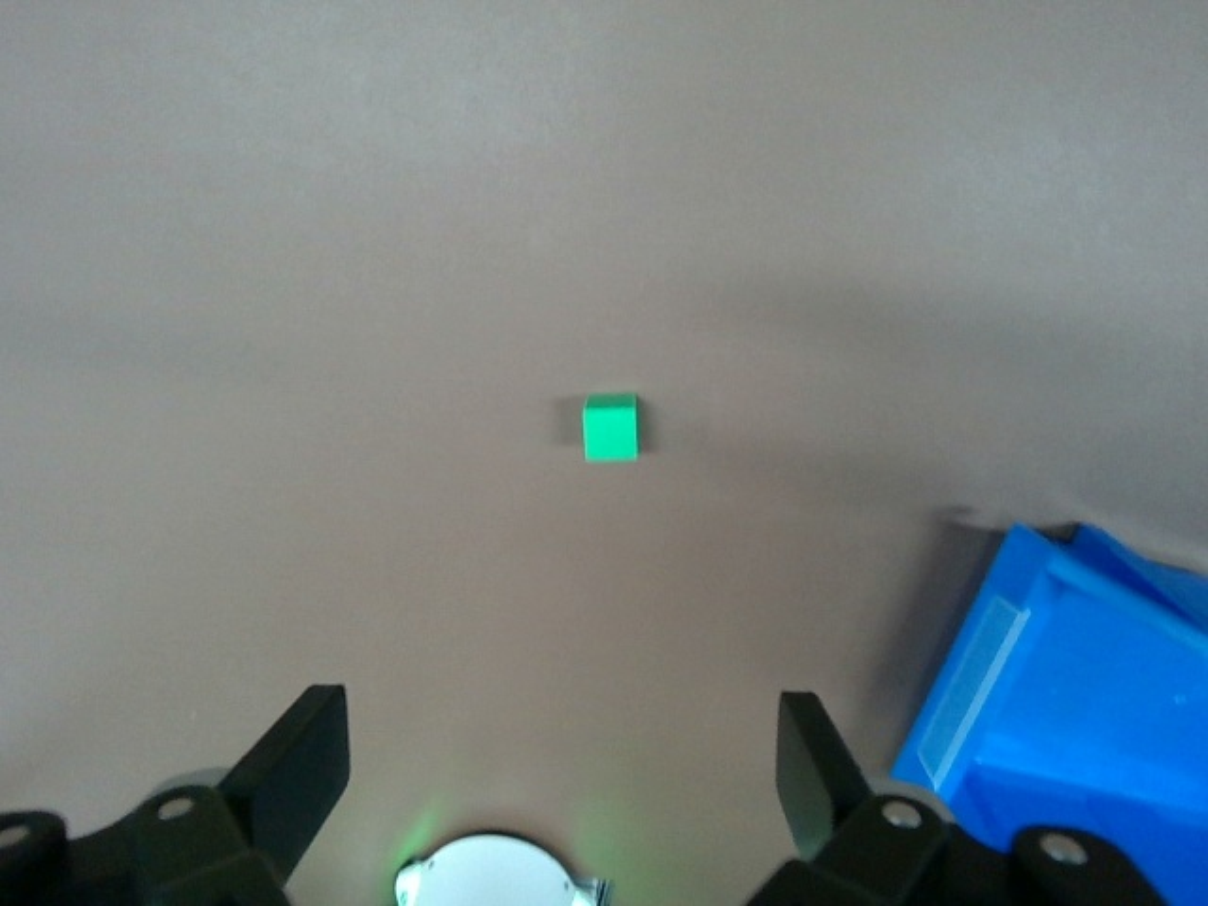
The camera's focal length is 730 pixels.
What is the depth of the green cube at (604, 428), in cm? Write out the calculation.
Physical size ≈ 3.6 cm
Opposite edges: (584, 428), (637, 428)
Size in pixels = 637 − 584 = 53 px
Depth = focal length × physical size ÷ size in pixels = 730 × 3.6 ÷ 53 = 49.6 cm
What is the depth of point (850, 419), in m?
0.509
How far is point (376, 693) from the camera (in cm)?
61.5
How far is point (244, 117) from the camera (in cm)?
46.3
